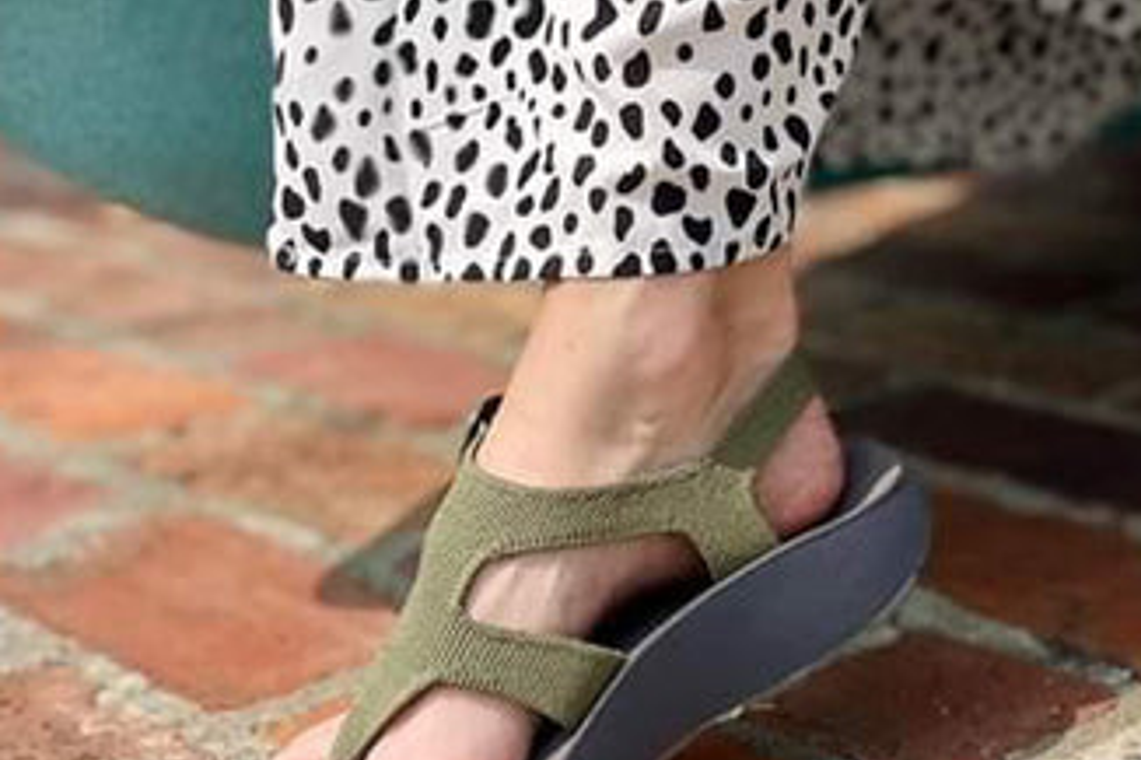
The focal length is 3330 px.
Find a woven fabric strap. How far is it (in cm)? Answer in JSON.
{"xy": [547, 530], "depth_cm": 94.1}
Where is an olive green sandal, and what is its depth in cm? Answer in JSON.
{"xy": [582, 681], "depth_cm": 93.5}
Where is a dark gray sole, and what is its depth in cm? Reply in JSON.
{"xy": [603, 751], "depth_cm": 94.5}
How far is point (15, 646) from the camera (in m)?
1.12
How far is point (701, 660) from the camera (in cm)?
97.1
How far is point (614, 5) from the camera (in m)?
0.92
